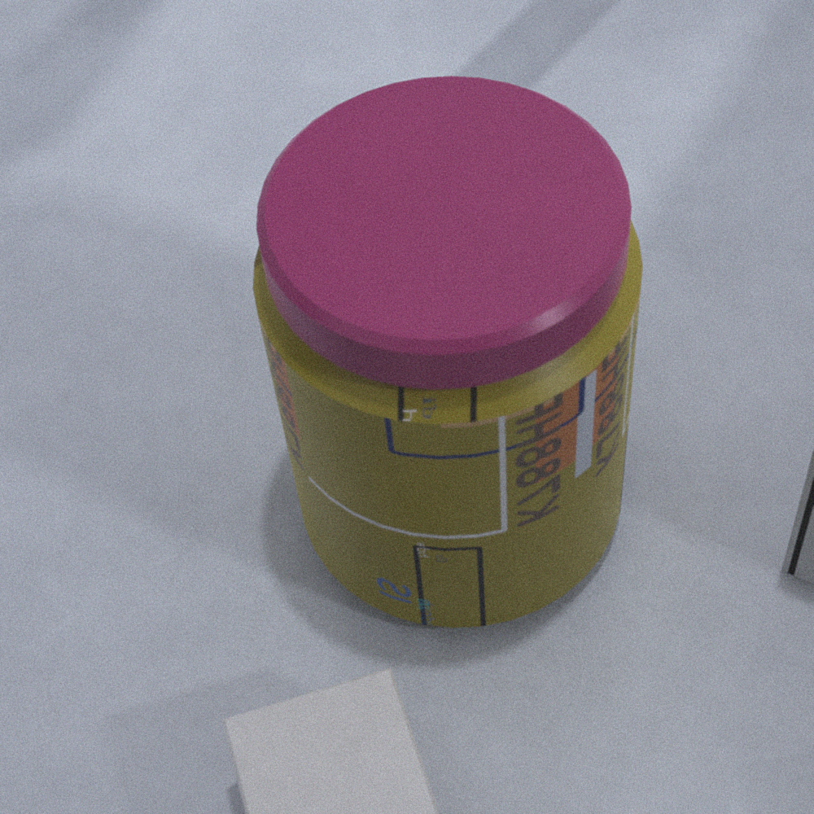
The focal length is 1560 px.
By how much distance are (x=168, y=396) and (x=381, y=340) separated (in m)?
0.148

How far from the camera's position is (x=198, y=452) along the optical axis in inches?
16.40

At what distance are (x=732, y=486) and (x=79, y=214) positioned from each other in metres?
0.210

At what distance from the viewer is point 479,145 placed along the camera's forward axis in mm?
321

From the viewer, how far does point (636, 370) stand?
1.389ft

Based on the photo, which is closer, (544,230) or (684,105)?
(544,230)

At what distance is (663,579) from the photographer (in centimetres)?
38.6

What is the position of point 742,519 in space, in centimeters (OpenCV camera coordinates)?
(8.5, 2.9, 39.4)

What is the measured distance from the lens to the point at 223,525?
40.3 cm

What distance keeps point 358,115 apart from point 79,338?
14.7 centimetres

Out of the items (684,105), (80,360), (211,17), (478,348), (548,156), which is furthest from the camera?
(211,17)

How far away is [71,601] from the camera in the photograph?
39.3cm

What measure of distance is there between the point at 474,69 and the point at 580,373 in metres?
0.213

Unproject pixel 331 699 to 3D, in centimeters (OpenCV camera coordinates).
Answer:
(-1.6, 6.3, 33.7)

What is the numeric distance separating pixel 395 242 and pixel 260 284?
3.5 cm

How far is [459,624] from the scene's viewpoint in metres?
0.374

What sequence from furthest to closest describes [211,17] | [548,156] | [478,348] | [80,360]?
1. [211,17]
2. [80,360]
3. [548,156]
4. [478,348]

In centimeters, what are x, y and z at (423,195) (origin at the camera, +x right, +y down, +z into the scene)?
(0.3, -4.3, 31.4)

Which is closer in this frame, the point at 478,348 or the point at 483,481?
the point at 478,348

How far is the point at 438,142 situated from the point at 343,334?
0.052 metres

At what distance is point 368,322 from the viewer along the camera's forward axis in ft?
0.970

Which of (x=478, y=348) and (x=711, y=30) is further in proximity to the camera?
(x=711, y=30)

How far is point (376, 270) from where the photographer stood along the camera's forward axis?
0.994 feet
